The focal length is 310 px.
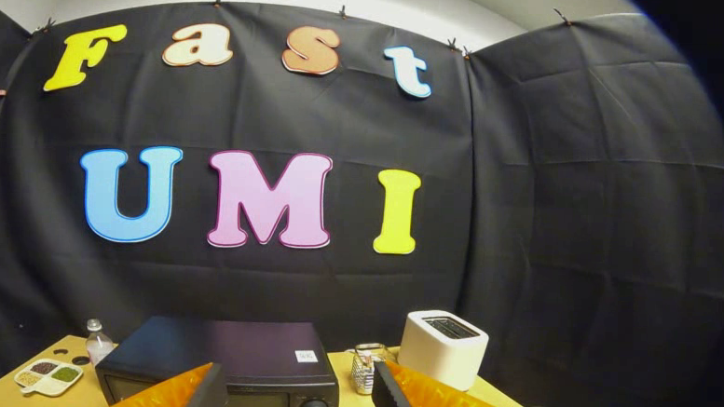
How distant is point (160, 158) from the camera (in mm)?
756

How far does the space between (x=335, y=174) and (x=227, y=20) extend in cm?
80.2

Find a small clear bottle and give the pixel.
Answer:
(98,341)

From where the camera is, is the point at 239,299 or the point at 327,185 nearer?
the point at 239,299

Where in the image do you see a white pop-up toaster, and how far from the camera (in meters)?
(443, 346), 0.526 meters

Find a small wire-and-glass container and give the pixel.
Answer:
[366,368]

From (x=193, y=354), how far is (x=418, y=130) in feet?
3.583

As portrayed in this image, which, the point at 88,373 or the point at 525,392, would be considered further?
the point at 525,392

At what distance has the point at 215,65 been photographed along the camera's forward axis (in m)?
0.846

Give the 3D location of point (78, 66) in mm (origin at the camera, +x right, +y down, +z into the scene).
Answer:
(-937, -639, 617)

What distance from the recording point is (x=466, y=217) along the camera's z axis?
120.5cm

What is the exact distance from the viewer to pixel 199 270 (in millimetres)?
773

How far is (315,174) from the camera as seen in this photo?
0.952m

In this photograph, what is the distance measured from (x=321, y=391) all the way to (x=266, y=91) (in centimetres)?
95.7

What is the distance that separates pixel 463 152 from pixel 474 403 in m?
1.248

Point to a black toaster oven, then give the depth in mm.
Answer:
(236, 386), 292 mm

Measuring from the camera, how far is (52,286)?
529 mm

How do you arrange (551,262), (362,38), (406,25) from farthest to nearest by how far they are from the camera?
(406,25) → (362,38) → (551,262)

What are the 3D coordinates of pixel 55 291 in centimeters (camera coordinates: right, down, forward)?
(-91.8, 27.7, 53.2)

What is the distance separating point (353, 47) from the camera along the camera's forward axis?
1.077m

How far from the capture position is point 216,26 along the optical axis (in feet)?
2.785
